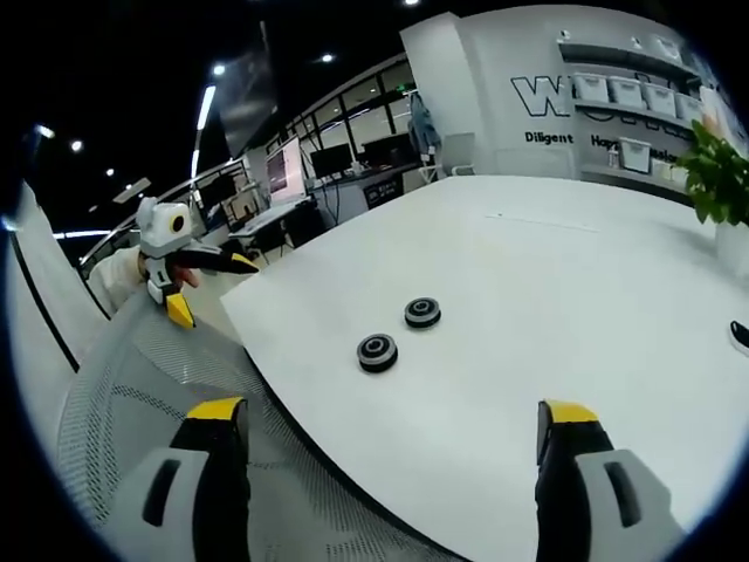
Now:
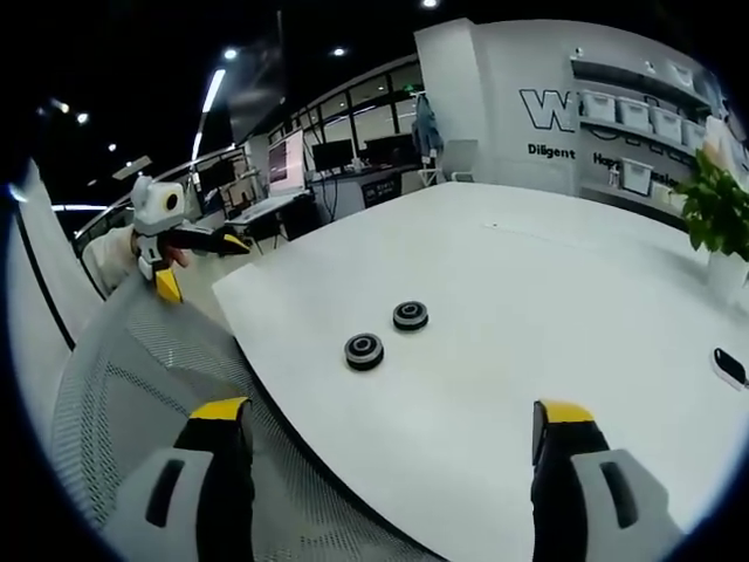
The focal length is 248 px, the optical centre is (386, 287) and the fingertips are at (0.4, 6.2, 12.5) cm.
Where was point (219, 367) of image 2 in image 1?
[233, 381]
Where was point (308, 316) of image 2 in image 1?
[318, 321]
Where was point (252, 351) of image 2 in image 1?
[263, 361]
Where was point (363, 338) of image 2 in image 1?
[375, 339]
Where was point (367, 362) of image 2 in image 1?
[381, 363]
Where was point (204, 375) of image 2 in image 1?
[217, 389]
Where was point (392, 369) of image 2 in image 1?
[406, 369]
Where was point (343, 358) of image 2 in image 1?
[356, 361]
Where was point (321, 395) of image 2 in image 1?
[335, 400]
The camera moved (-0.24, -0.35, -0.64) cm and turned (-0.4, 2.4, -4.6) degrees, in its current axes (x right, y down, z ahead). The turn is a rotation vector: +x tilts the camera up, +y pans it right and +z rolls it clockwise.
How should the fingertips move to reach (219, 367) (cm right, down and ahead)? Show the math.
Same point in image 1: (233, 381)
Lens distortion: too large to triangulate
Depth ≈ 25.3 cm
Right of the camera ≈ -21.5 cm
Down from the camera ≈ 10.2 cm
Offset = (right, down, depth) - fingertips = (-21.5, 10.2, 25.3) - (0.4, 6.2, 12.5) = (-21.9, 4.0, 12.8) cm
Is that point where the fingertips would close? no
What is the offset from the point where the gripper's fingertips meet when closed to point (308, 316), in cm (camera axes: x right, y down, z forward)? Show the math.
Same point in image 1: (318, 321)
Lens distortion: small
Corrected for the turn = (318, 321) rotated by (0.4, -2.4, 4.6) degrees = (304, 314)
Shift in x = 304 - 308 = -4 px, too small to triangulate
Depth ≈ 36.0 cm
Right of the camera ≈ -11.8 cm
Down from the camera ≈ 4.5 cm
Offset = (right, down, depth) - fingertips = (-11.8, 4.5, 36.0) - (0.4, 6.2, 12.5) = (-12.2, -1.7, 23.5) cm
Is that point where the fingertips would close? no
